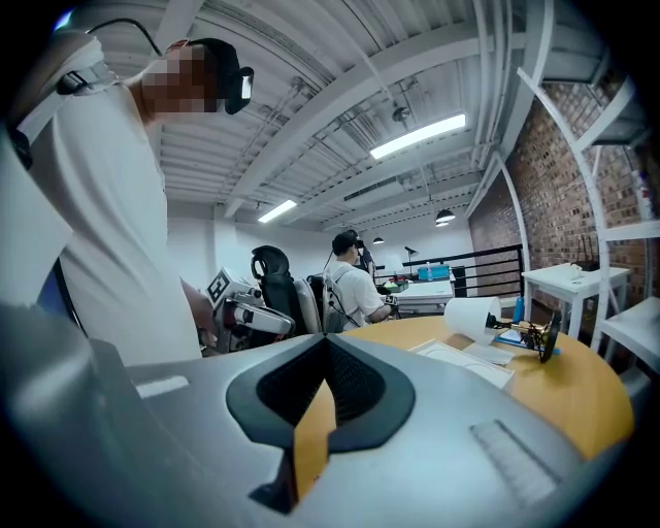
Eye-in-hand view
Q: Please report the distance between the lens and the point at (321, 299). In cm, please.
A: 101.4 cm
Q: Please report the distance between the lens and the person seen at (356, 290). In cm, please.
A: 92.0 cm
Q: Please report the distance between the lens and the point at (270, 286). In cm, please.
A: 77.4 cm
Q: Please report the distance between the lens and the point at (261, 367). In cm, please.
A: 6.0 cm
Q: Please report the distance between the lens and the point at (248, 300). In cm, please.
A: 27.9 cm
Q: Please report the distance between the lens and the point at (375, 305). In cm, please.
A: 88.4 cm
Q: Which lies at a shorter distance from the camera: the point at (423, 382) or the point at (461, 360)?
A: the point at (423, 382)
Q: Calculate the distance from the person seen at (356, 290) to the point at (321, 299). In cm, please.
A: 25.0 cm
